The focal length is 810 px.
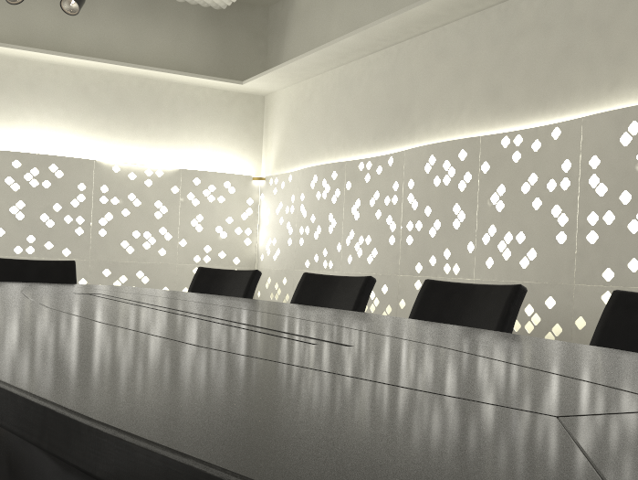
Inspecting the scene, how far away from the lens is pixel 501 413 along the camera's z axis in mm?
685

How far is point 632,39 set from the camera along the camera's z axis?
3.11m

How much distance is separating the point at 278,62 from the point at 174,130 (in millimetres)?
890

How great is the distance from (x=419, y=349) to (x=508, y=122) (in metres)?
2.64

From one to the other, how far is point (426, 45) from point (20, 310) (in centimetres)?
309

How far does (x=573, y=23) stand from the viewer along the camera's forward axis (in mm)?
3380

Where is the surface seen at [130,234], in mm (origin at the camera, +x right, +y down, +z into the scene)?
(-1254, -36, 5334)

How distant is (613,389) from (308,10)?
16.1 ft

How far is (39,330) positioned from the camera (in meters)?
1.22

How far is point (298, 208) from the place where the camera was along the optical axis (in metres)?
5.27

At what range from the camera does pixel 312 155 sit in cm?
529

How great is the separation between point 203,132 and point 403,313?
91.4 inches

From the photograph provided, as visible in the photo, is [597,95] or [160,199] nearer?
[597,95]

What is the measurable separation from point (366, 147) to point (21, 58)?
230 centimetres

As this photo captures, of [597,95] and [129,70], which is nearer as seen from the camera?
[597,95]

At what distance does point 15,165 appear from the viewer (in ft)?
16.8

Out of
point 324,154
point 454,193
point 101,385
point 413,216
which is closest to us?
point 101,385

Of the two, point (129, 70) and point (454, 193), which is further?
point (129, 70)

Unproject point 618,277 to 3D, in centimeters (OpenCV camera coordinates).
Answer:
(110, 14, 303)

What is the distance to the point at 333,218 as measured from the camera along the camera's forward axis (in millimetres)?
4861

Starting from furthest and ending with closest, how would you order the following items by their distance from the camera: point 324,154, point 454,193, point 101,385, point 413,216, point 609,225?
1. point 324,154
2. point 413,216
3. point 454,193
4. point 609,225
5. point 101,385

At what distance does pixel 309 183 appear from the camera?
16.8 ft

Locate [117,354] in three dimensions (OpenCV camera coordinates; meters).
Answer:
(-0.24, 0.14, 0.97)
